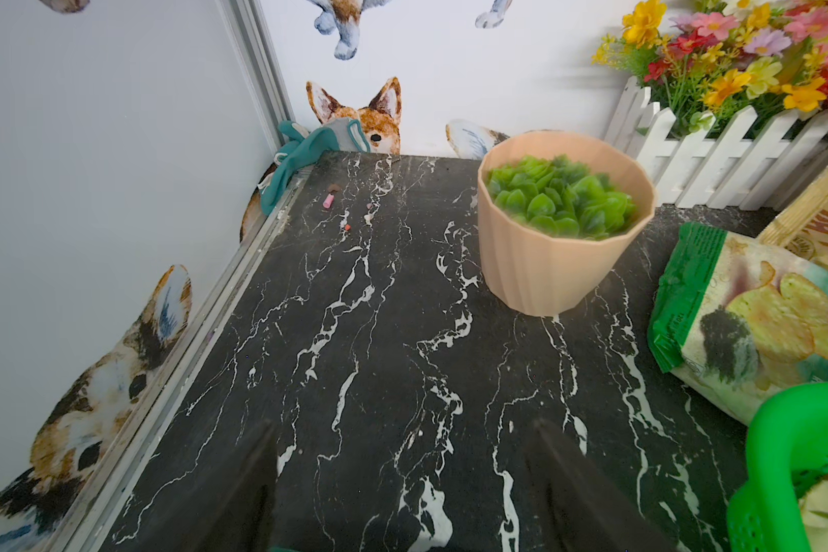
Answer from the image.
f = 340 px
in-plane offset from the gripper's centerline to the green basket at <811, 448> (millimetres; count right and up as positive): (245, -108)
the green basket at <811, 448> approach-axis distance ahead of gripper (millimetres): 70
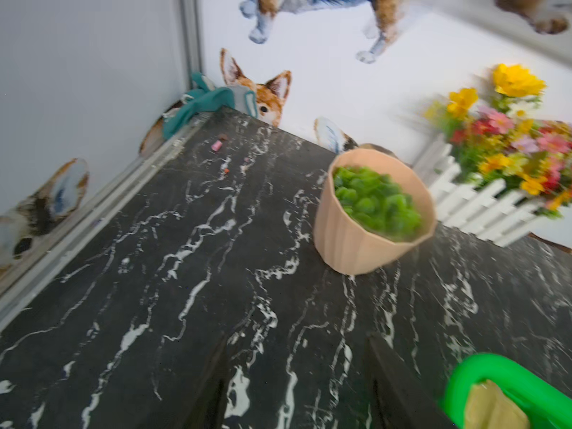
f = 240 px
in-plane offset from the gripper's centerline to the green basket at <548, 407> (millimetres; count right and up as positive): (227, -160)
the green basket at <548, 407> approach-axis distance ahead of gripper (millimetres): 56
